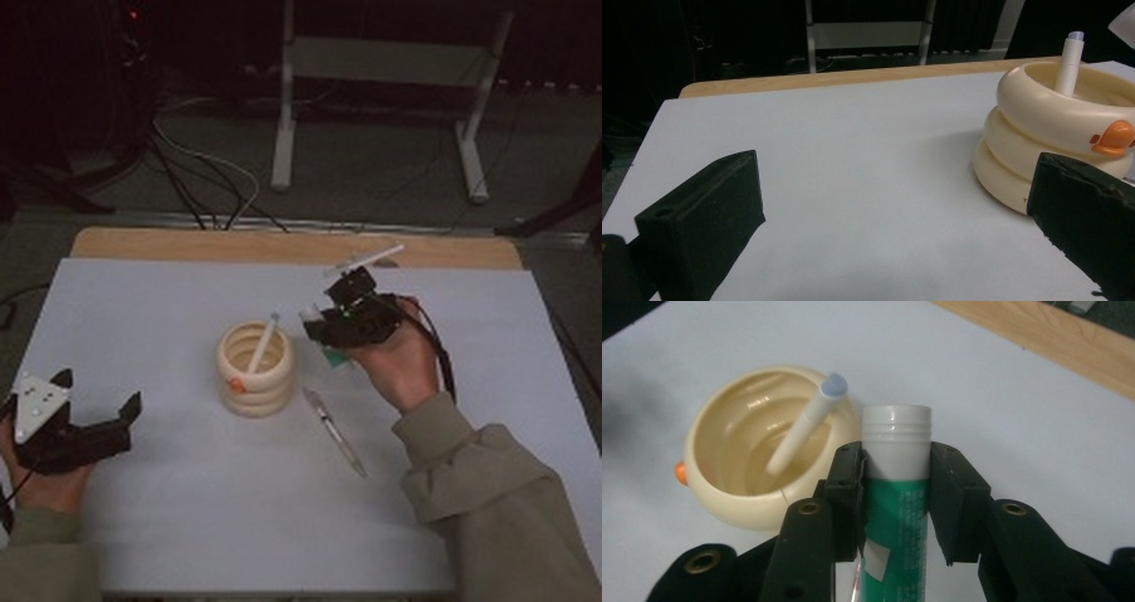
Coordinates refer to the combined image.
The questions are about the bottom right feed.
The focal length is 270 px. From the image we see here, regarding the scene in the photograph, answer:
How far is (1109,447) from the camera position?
0.225m

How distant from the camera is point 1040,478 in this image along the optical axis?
0.220 meters

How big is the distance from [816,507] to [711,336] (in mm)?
346

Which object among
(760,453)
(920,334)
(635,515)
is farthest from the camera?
(920,334)

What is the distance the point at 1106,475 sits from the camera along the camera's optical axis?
0.709 feet

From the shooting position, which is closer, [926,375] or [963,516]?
[963,516]

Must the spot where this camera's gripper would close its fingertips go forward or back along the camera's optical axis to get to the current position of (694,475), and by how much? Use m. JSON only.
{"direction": "forward", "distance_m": 0.030}

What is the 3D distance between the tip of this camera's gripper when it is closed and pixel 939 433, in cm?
14.6

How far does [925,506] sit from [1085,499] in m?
0.196

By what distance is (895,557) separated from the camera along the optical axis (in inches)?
3.21

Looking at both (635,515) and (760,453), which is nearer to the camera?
(760,453)

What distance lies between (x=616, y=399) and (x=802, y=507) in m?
0.357

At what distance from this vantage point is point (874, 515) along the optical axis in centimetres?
8.6

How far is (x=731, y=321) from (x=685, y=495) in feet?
0.716

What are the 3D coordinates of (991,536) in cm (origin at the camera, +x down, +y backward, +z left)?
(2.1, -6.6, -3.0)

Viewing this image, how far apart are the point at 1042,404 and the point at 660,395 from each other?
390 millimetres

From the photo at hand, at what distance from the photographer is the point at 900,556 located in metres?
0.082

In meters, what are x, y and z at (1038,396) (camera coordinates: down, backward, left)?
(-0.050, -0.251, -0.158)

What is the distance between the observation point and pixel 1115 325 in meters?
1.057

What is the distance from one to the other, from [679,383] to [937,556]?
320 millimetres

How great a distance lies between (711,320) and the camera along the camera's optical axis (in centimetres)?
33.9

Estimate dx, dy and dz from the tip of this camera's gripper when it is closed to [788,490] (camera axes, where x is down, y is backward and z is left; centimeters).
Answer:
(1.3, -2.0, 4.7)

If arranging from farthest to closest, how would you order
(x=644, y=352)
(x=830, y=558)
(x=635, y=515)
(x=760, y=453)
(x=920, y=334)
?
(x=644, y=352), (x=920, y=334), (x=635, y=515), (x=760, y=453), (x=830, y=558)

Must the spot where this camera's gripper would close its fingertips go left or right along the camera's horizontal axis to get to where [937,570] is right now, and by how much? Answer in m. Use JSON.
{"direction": "right", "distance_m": 0.042}

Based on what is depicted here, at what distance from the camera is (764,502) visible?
133 mm

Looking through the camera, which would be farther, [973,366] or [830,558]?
[973,366]

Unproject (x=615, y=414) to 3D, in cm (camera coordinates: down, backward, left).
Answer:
(-3.9, -29.2, 27.3)
